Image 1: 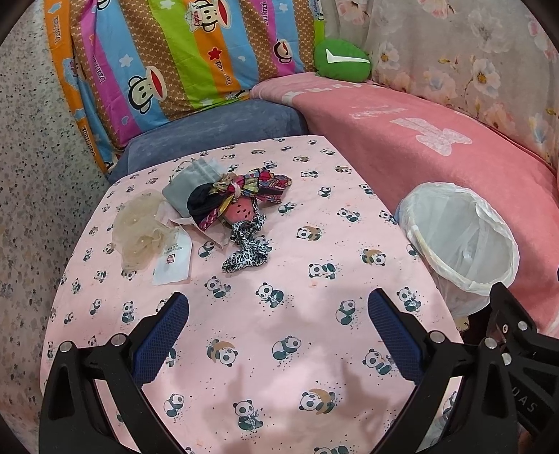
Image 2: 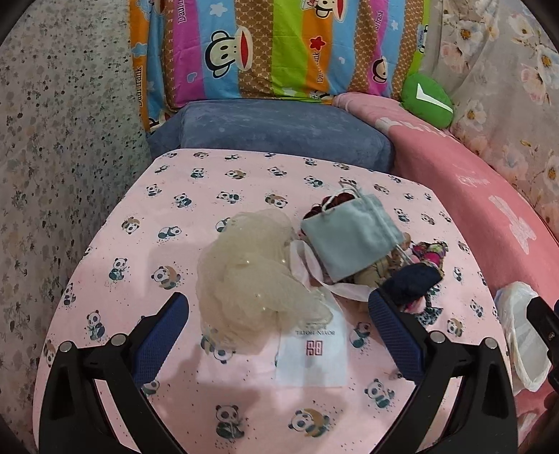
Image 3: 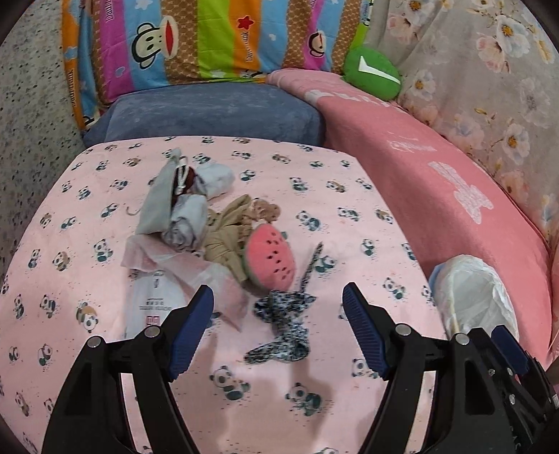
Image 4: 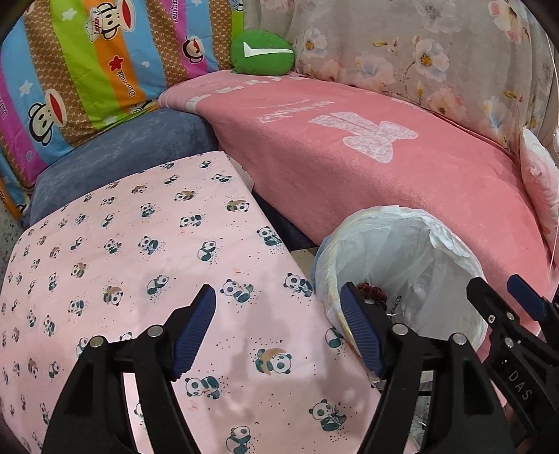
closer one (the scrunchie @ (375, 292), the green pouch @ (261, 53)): scrunchie
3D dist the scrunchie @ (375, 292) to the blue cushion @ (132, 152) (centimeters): 76.9
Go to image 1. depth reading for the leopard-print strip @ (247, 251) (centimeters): 28.8
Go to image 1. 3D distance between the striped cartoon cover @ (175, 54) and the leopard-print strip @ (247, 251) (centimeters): 97.8
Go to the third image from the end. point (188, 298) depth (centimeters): 21.9
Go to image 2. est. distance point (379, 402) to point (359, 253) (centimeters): 16.6
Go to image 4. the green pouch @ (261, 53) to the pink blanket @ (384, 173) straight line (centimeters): 103.5
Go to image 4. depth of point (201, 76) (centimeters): 89.2
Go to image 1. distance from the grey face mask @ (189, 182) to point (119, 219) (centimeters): 14.3
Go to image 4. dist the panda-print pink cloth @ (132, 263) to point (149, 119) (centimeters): 76.4
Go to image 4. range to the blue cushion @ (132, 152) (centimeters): 55.4
